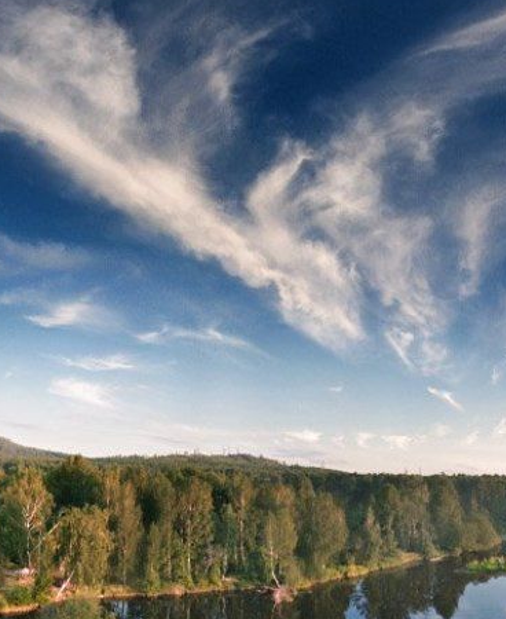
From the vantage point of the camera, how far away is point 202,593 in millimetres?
59588

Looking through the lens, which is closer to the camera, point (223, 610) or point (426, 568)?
point (223, 610)

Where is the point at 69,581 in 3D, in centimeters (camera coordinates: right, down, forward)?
(-1560, 2360, 5473)

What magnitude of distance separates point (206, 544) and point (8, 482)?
84.1 feet

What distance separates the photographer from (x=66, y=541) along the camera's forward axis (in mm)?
56680

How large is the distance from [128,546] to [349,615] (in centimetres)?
2152

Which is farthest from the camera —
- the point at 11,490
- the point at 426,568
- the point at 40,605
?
the point at 426,568

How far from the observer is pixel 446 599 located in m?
58.5

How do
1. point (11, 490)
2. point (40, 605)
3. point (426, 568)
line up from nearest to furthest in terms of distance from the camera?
point (40, 605) < point (11, 490) < point (426, 568)

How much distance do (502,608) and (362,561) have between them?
71.4ft

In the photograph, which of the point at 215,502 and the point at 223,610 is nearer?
the point at 223,610

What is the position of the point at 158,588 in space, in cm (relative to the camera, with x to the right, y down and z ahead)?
(-876, 2641, 5889)

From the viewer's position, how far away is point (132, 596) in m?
57.6

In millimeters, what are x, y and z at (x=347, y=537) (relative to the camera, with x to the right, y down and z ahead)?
(11131, 27354, 72924)

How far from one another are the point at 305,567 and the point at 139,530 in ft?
57.7

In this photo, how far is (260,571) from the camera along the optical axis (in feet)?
208

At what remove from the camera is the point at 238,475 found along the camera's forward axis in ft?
248

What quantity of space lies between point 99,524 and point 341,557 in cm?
2973

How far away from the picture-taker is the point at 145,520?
68.5m

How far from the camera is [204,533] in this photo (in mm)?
63579

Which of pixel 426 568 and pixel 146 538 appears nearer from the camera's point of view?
pixel 146 538

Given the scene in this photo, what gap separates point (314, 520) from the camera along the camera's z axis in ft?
225

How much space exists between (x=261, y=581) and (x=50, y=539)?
20503mm
